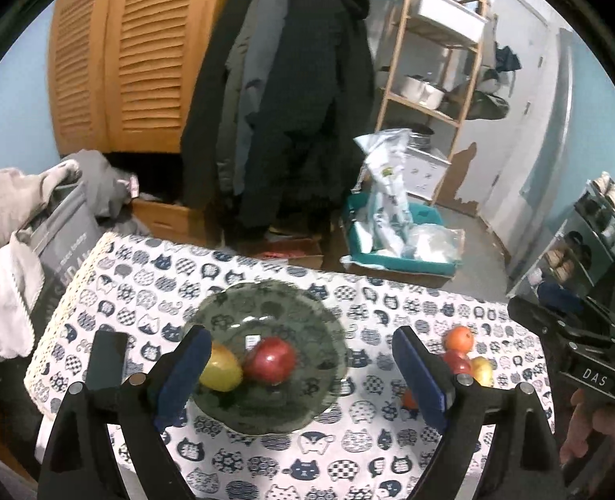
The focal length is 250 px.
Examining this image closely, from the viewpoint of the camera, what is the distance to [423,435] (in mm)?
282

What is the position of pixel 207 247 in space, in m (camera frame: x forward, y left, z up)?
(0.881, 0.376, 0.011)

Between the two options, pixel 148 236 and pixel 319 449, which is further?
pixel 148 236

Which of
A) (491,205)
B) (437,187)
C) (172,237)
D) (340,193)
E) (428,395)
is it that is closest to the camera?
(428,395)

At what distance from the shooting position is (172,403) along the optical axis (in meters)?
0.07

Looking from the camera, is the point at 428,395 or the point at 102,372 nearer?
the point at 428,395

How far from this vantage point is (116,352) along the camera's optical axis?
285mm

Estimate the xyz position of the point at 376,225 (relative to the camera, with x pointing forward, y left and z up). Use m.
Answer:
(0.656, -0.188, 0.066)

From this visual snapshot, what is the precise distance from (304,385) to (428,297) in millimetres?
321

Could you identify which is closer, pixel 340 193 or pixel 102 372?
pixel 102 372

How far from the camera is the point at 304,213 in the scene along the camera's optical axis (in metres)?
0.93

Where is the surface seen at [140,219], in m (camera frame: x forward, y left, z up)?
(0.806, 0.653, 0.125)

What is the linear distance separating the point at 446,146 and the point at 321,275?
100.5 cm

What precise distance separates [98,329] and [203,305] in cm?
21.3

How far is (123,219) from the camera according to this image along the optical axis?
70.6 cm

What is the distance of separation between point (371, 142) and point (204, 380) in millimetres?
559

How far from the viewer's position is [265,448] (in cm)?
24.9

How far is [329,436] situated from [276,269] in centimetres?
30.8

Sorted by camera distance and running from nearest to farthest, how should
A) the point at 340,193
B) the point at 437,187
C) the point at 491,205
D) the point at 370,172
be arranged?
1. the point at 370,172
2. the point at 340,193
3. the point at 437,187
4. the point at 491,205

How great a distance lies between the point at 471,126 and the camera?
127.5 cm

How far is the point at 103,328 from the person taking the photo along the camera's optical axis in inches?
12.06

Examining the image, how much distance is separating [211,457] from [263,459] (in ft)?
0.23

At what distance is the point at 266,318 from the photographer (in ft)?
1.35
